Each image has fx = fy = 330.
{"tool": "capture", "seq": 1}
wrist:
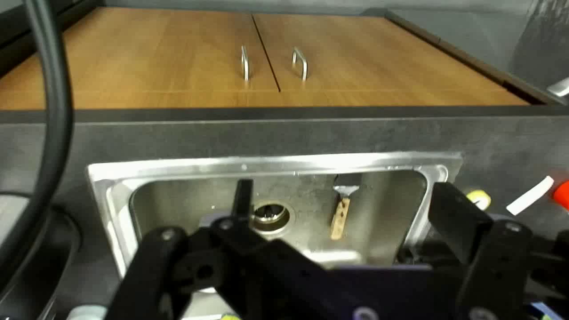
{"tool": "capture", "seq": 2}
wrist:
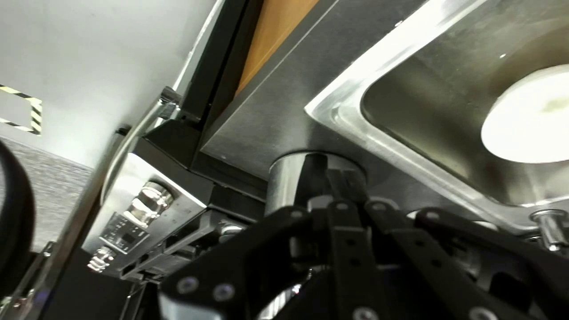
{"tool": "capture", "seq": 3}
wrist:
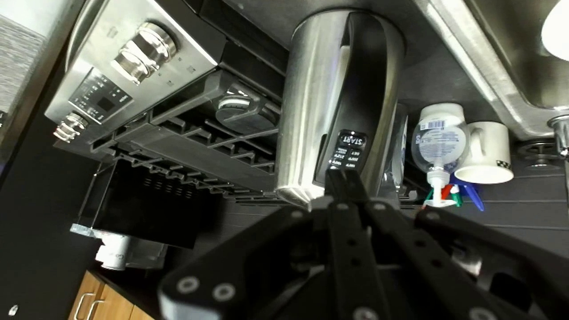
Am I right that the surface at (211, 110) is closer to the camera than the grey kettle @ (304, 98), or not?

no

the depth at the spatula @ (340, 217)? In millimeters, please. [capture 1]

627 millimetres

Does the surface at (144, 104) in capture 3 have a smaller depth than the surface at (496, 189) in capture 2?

no

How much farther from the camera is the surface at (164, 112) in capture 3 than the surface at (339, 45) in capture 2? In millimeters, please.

283 millimetres

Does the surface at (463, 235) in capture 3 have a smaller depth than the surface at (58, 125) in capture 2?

yes

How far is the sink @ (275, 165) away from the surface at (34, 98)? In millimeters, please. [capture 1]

393 millimetres

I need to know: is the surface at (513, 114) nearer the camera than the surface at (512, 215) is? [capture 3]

yes

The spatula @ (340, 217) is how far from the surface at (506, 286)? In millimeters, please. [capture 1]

556 millimetres

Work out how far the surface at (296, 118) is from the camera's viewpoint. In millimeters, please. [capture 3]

394 millimetres

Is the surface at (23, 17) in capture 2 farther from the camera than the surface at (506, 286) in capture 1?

yes

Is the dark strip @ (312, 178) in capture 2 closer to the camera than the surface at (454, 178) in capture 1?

yes

